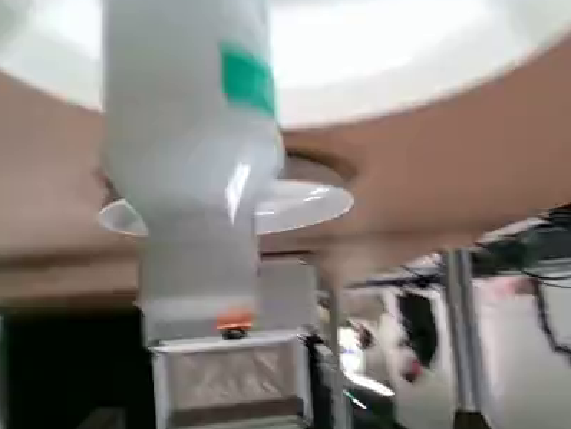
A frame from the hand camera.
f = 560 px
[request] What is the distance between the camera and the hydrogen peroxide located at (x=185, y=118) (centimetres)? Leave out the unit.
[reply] 13.4
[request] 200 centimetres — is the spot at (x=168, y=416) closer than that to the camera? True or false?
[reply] true
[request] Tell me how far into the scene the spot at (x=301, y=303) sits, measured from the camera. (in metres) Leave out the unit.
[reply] 0.801
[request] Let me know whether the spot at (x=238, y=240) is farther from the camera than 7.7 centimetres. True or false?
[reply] true
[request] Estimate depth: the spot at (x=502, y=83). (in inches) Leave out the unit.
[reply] 10.5
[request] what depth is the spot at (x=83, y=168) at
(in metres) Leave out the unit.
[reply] 0.347
